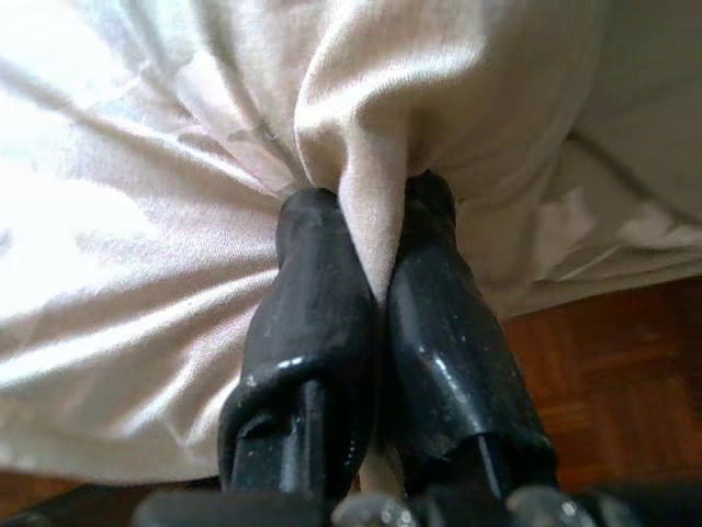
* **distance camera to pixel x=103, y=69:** 98 mm
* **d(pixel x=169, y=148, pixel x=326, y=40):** 48 mm
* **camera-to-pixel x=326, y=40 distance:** 64 mm
